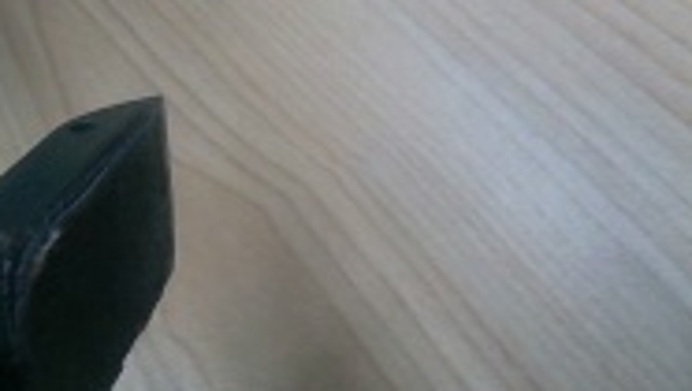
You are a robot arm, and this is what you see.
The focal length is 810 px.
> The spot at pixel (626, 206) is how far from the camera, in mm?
Close to 128 millimetres.
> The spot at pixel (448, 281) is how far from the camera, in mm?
Close to 127 millimetres.
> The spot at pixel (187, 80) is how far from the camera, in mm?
Close to 156 millimetres.
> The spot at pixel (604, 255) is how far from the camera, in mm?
Close to 124 millimetres.
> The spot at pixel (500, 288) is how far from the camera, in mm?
Close to 125 millimetres.
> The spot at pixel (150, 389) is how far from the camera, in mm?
Close to 126 millimetres.
